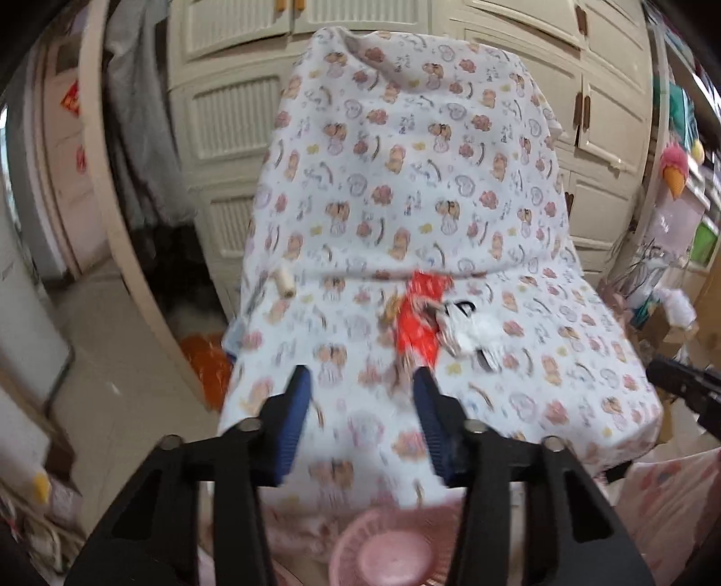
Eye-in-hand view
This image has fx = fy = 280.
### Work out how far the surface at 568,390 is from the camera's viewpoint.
roughly 245 mm

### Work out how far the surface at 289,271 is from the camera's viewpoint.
roughly 401 mm

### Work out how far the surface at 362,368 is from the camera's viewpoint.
roughly 286 mm

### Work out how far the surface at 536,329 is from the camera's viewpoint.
roughly 326 mm

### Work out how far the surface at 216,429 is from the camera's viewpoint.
roughly 625 mm

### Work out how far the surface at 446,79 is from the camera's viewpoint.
roughly 335 mm

